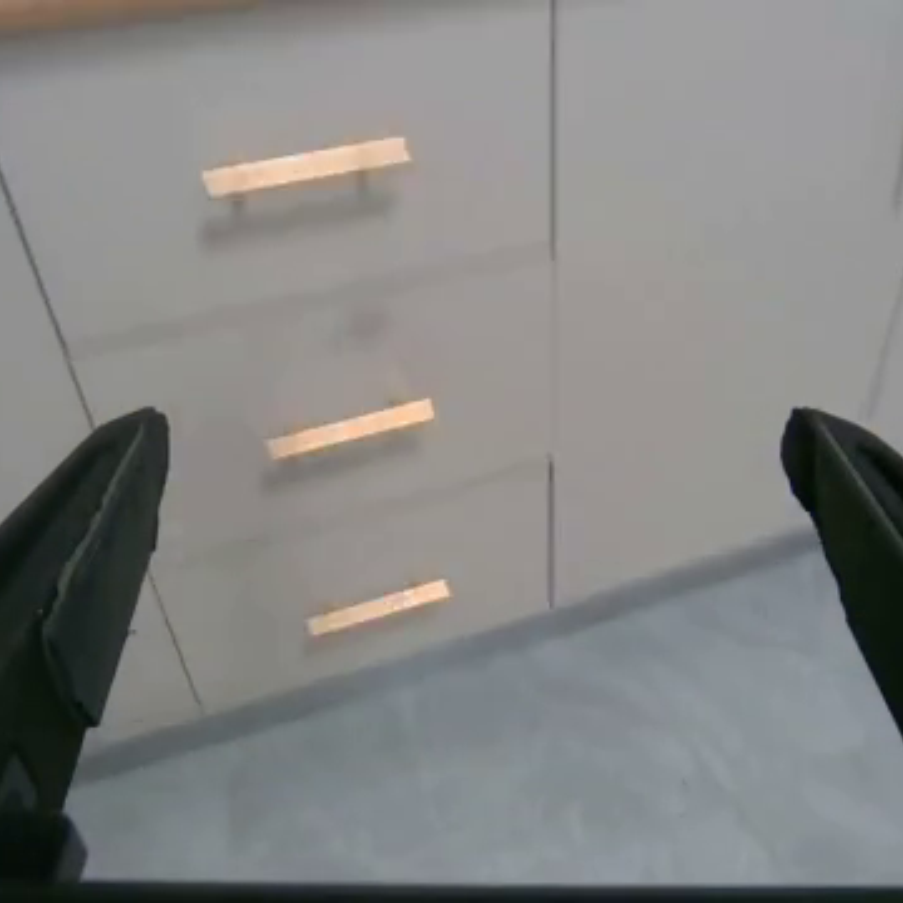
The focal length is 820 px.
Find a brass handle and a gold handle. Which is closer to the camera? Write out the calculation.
Brass handle: pixel (410, 415), depth ≈ 80.3 cm
Gold handle: pixel (237, 179), depth ≈ 62.6 cm
Compare the depths: 62.6 < 80.3
Answer: gold handle
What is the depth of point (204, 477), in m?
0.775
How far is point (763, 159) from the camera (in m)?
0.796
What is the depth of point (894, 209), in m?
0.880
